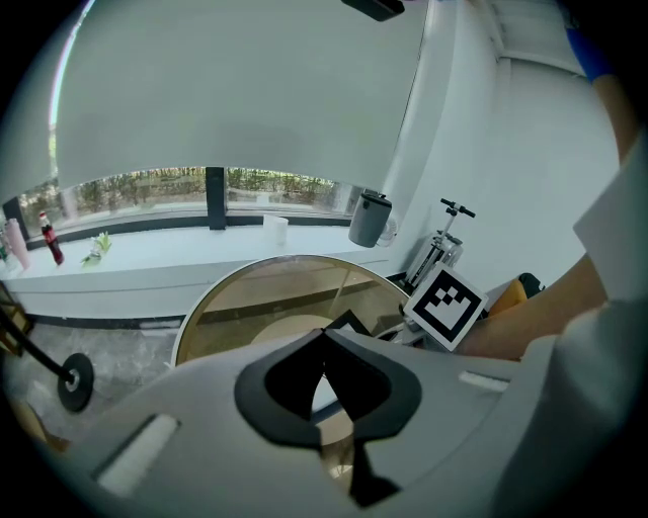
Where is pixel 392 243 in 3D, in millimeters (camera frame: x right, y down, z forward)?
(433, -72, 926)

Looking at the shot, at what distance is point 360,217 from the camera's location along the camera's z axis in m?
0.814

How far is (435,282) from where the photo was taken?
0.136 m

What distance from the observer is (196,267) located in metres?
0.449

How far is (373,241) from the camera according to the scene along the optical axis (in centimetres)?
85.3

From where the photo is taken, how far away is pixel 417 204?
0.857 meters

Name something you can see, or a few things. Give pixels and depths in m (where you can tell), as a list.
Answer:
- white ledge [182, 258]: 0.441 m
- white cup [274, 226]: 0.621 m
- red bottle [52, 242]
- grey bin [369, 218]: 0.788 m

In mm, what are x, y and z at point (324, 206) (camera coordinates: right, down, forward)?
(1, -330, 1029)

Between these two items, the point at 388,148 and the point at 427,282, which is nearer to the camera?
the point at 427,282

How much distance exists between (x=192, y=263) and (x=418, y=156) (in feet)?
3.938

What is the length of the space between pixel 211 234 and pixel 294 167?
48.3cm

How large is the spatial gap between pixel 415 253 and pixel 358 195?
0.716m

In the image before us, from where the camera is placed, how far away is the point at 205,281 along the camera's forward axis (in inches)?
19.30

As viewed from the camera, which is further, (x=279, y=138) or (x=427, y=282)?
(x=279, y=138)

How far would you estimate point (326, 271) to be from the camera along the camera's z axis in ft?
1.822

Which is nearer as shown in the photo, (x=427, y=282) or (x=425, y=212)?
(x=427, y=282)

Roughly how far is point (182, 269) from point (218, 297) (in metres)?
0.271

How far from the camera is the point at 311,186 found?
2.959 ft
